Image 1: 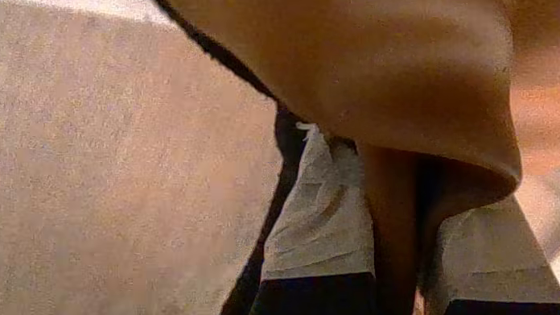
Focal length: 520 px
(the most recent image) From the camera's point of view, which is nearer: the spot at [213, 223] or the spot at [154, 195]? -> I'd say the spot at [154, 195].
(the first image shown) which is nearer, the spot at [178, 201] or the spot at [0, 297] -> The spot at [0, 297] is in front.
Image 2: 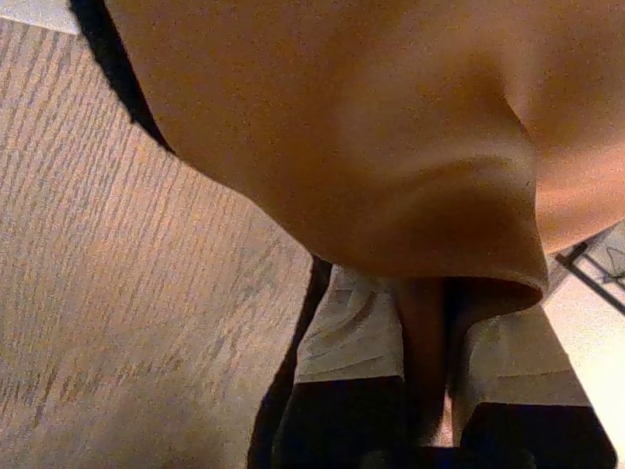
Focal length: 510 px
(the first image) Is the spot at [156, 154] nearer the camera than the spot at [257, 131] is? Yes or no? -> Yes.
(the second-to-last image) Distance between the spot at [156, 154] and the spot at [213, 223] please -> About 101 mm.
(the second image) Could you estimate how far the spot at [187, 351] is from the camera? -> Close to 427 mm.
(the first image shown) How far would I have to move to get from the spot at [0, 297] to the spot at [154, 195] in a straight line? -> Straight line: 96 mm.
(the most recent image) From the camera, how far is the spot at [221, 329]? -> 439 mm or so.
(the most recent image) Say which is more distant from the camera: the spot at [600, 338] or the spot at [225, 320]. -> The spot at [600, 338].
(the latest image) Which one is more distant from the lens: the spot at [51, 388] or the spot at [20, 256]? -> the spot at [51, 388]
